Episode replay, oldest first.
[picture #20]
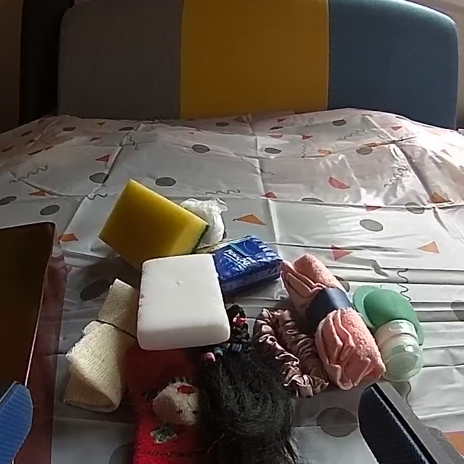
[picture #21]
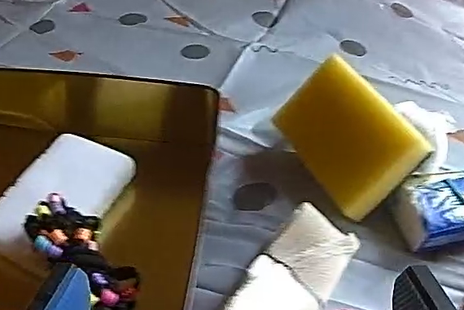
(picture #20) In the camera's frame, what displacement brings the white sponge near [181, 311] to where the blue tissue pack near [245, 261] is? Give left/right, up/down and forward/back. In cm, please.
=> right 5.3 cm / up 3.3 cm / forward 9.2 cm
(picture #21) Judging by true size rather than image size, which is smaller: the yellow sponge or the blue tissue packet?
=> the blue tissue packet
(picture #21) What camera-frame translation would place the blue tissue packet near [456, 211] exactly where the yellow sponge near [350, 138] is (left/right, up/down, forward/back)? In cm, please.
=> left 6.9 cm / up 4.7 cm / forward 1.8 cm
